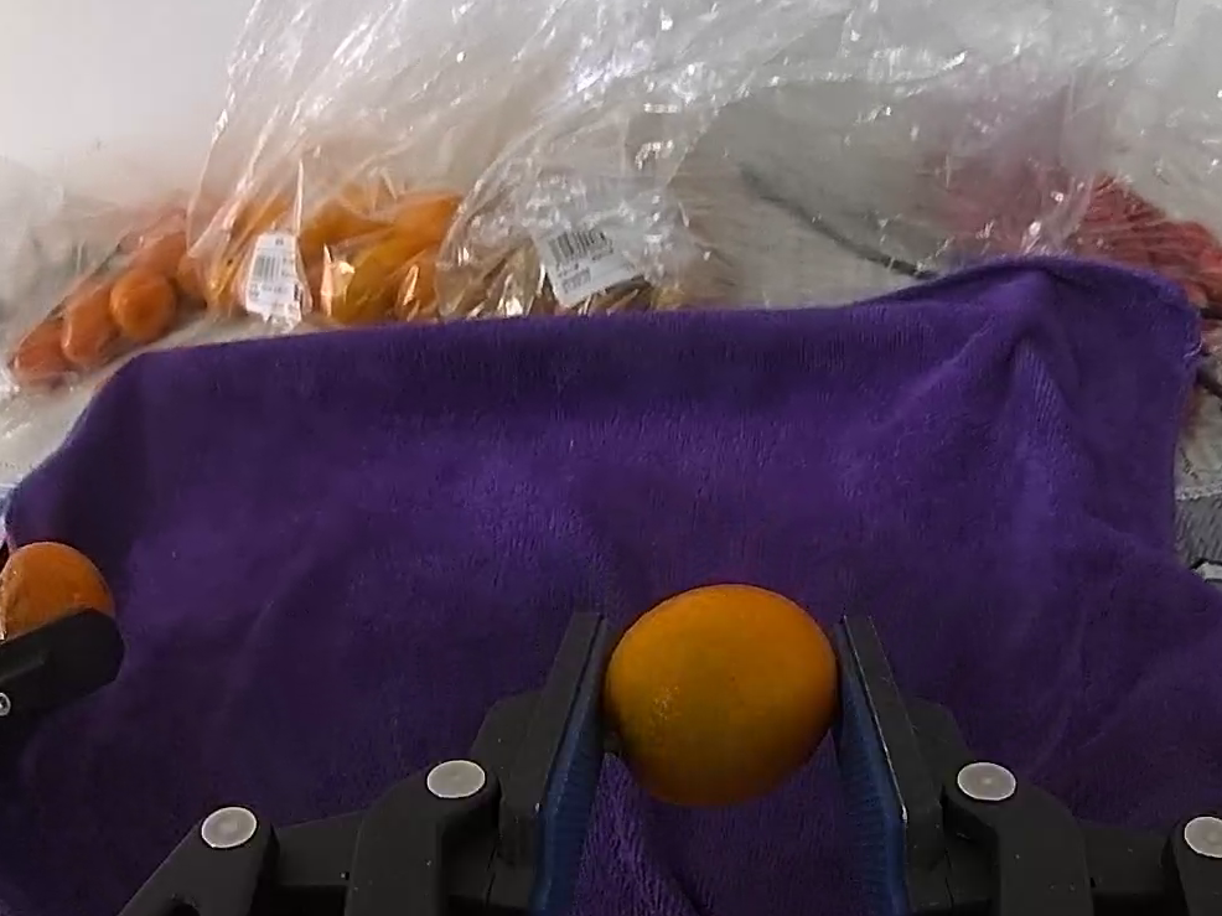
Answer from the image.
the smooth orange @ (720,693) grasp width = 32 mm.
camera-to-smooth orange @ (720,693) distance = 95 mm.
